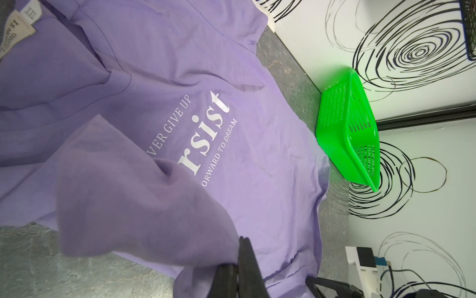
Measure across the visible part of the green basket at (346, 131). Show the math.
True size ≈ 33.1 cm
Edges: (330, 87), (365, 184)
Size in pixels = √((365 - 330)² + (184 - 87)²) = 103 px
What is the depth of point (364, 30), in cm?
41.5
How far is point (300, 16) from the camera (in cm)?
40.8
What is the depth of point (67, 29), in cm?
16.3
